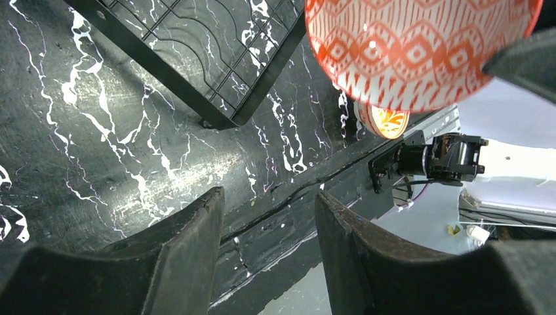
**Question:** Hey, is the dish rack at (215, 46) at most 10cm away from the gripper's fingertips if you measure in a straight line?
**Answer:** no

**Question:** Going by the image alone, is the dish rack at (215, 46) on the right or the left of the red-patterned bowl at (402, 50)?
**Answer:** left

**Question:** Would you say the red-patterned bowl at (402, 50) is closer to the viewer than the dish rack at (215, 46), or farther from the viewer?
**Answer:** closer

